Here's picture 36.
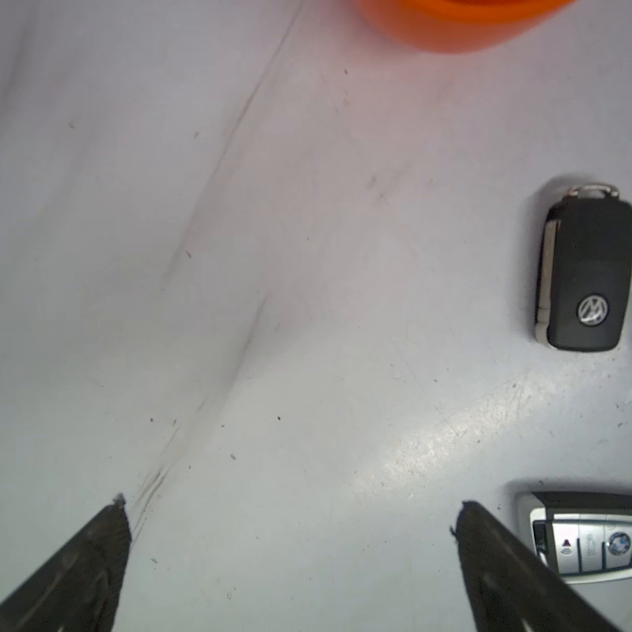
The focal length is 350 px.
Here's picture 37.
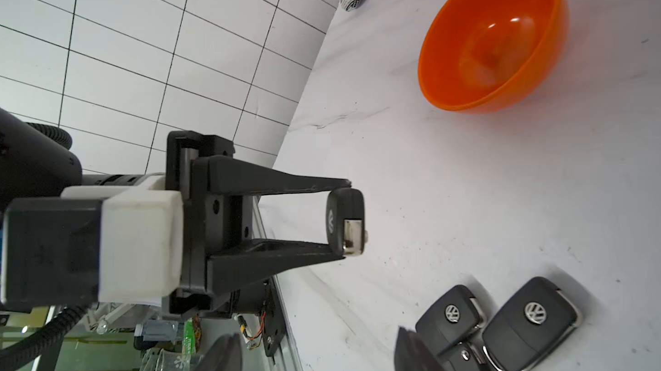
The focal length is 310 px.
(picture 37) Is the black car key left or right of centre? right
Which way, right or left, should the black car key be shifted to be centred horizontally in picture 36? left
